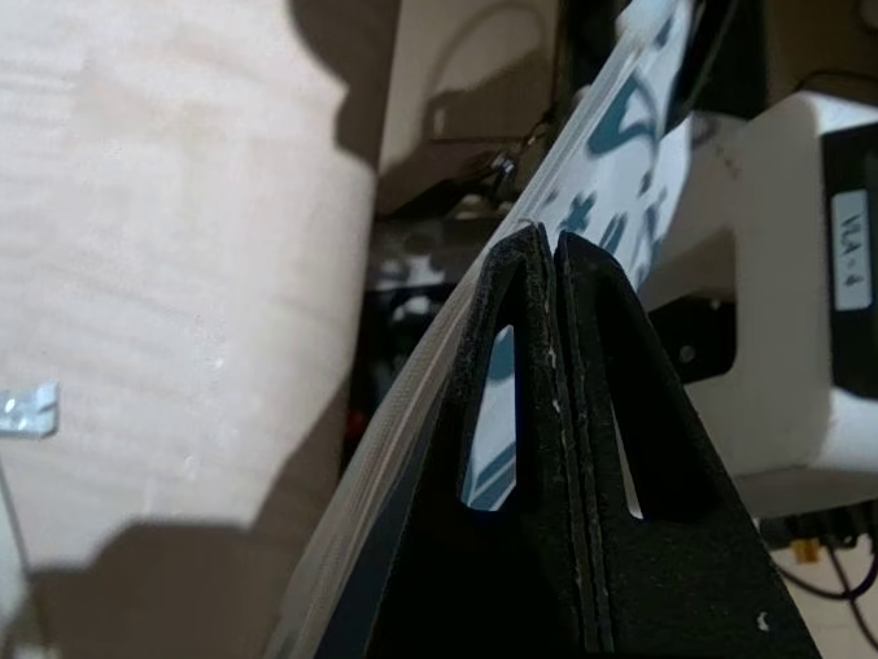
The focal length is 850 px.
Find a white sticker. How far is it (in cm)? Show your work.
Pixel: (852, 232)
Opposite edges: (848, 191), (853, 309)
Apparent size = √((853 − 848)² + (309 − 191)²) = 118 px
Actual size ≈ 4.0 cm
Distance from the camera = focal length × actual size / apparent size = 850 × 4.0 / 118 = 28.8 cm
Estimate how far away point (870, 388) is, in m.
0.261
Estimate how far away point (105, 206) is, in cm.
32.5
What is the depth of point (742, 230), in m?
0.328
